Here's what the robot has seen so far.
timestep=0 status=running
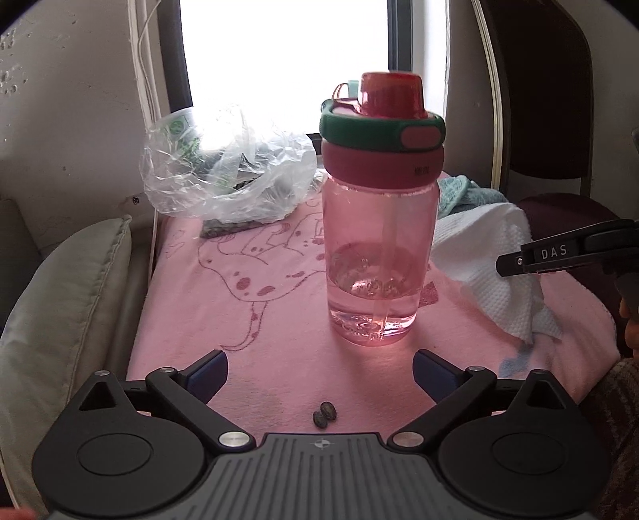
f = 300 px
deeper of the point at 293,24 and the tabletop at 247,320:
the point at 293,24
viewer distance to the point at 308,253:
12.1 inches
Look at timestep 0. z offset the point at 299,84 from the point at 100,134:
7.6 inches
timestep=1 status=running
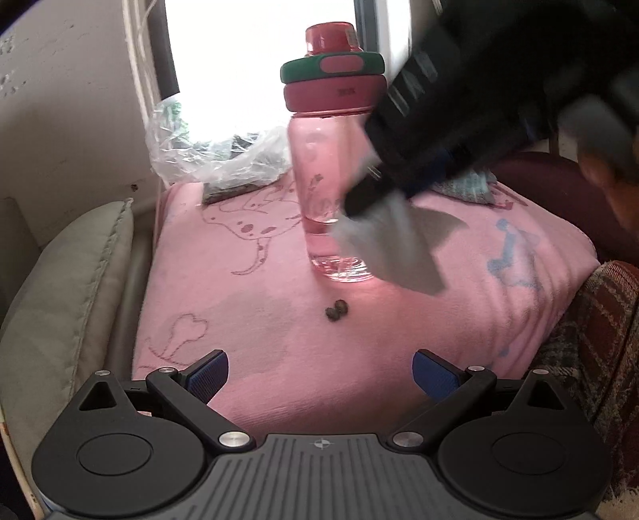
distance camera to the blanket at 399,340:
7.0 inches
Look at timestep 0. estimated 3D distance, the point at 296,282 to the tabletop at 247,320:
2.3 inches
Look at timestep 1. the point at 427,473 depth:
1.8 inches
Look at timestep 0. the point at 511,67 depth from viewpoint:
12.8 inches
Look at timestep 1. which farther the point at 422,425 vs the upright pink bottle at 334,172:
the upright pink bottle at 334,172
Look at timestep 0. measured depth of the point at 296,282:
10.8 inches
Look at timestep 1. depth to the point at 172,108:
11.9 inches
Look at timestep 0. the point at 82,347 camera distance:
8.4 inches
